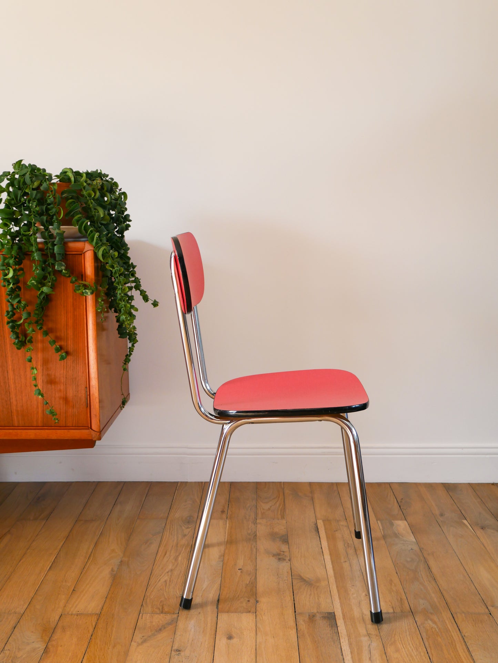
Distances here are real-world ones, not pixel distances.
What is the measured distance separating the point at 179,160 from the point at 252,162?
254mm

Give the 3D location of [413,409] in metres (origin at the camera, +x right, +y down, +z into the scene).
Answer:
(0.61, 0.29, 1.88)

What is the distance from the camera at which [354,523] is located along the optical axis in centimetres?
153

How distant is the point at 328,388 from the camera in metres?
1.33

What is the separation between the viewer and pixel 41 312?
1387 millimetres

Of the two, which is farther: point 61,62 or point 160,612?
point 61,62

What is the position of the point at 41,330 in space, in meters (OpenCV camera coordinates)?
(-0.58, 0.00, 1.42)

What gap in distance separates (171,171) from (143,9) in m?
0.52

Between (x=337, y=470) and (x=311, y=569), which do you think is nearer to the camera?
(x=311, y=569)

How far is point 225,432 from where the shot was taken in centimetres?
123

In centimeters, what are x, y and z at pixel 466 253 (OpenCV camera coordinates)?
(76, -27, 180)

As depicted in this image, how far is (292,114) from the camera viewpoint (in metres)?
1.73

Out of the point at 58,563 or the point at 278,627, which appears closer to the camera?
the point at 278,627

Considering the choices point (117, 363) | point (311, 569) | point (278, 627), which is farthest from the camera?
point (117, 363)

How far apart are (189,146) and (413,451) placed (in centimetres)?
135

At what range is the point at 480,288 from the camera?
1813 mm

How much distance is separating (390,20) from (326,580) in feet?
5.62

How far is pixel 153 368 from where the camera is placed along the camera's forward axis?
6.19 ft

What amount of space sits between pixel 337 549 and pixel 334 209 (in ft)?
3.60

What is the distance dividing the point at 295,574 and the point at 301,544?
14 cm

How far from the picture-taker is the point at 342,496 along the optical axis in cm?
179

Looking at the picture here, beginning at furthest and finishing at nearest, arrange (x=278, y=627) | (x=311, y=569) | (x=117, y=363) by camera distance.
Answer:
1. (x=117, y=363)
2. (x=311, y=569)
3. (x=278, y=627)

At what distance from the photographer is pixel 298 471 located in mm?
1903
